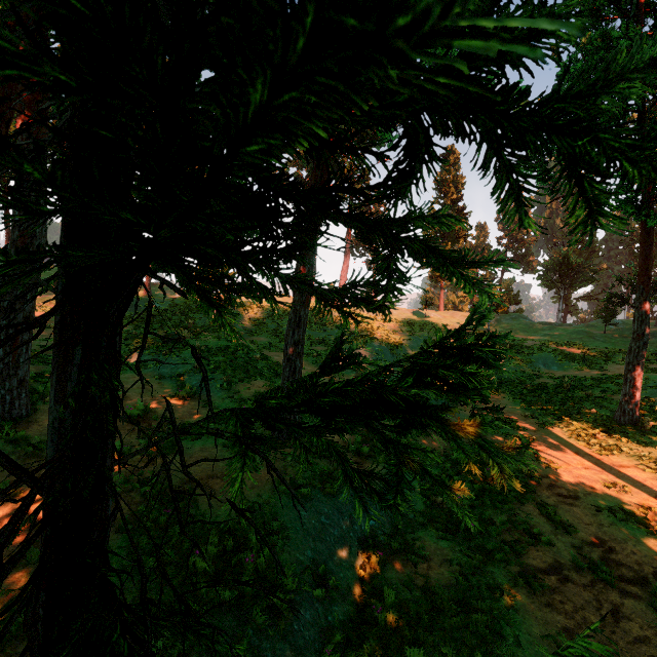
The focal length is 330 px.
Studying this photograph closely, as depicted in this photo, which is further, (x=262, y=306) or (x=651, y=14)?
(x=262, y=306)

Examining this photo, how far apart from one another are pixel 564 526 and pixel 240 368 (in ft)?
41.5

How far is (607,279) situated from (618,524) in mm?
80951

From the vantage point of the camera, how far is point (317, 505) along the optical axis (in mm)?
6984

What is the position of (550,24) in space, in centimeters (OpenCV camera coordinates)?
(38, -52, 57)

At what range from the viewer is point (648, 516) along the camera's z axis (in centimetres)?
912

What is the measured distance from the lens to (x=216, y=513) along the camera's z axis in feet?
20.7

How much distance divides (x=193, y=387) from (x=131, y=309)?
21019 millimetres

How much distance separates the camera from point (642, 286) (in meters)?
14.4

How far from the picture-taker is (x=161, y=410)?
37.2 ft

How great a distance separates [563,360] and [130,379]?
1114 inches

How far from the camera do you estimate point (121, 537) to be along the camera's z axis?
579 centimetres

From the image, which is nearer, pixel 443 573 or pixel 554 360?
pixel 443 573

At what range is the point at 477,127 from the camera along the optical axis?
110 centimetres

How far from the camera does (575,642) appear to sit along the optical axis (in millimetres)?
1010

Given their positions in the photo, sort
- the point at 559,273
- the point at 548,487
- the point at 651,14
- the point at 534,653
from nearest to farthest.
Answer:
the point at 534,653, the point at 548,487, the point at 651,14, the point at 559,273

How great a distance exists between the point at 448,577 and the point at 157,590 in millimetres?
5190

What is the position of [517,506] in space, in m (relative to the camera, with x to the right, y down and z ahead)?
(5.12, 4.81, 8.88)

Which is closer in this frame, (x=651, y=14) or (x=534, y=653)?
(x=534, y=653)

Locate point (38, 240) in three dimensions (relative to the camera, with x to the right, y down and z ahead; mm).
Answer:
(-7842, -2373, 8883)

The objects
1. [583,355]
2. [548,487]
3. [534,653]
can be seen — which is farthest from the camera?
[583,355]

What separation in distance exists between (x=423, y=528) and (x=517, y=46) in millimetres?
9073

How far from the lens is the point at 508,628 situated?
5434 millimetres
